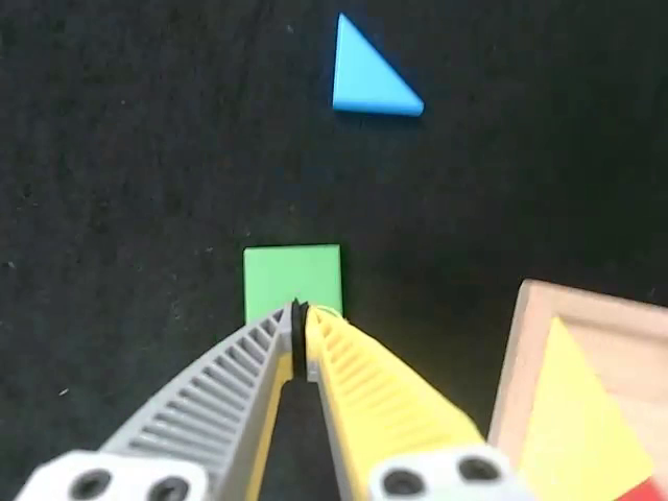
Input: How far is the spot at (260, 65) from where the picture was taken? Round it. Tell me briefly.
Output: From the viewpoint of this photo, the spot at (260, 65) is 0.18 m away.
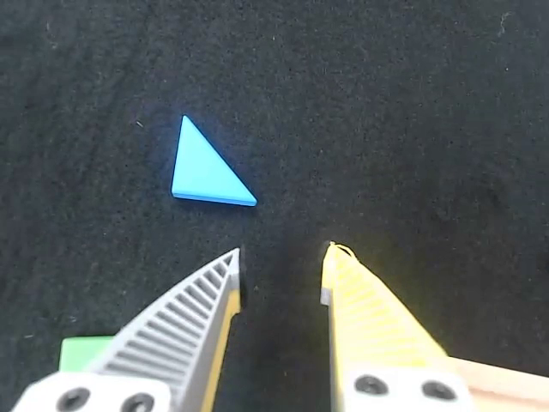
Input: How far is the light blue triangle at (205, 166) from where the picture was taken? Round it. Tell me briefly.
Output: From the viewpoint of this photo, the light blue triangle at (205, 166) is 0.16 m away.
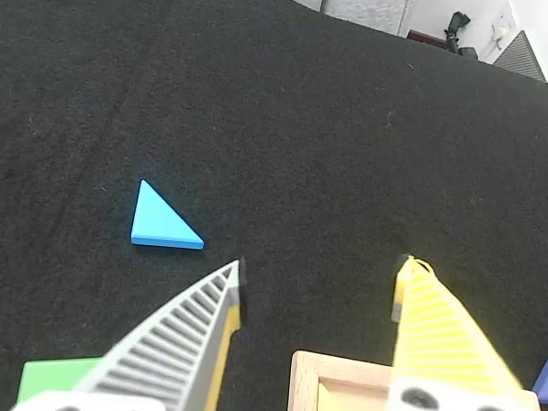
Input: How far is the light blue triangle at (162, 225) from where the picture was taken? Round it. Tell me briefly.
Output: From the viewpoint of this photo, the light blue triangle at (162, 225) is 0.20 m away.
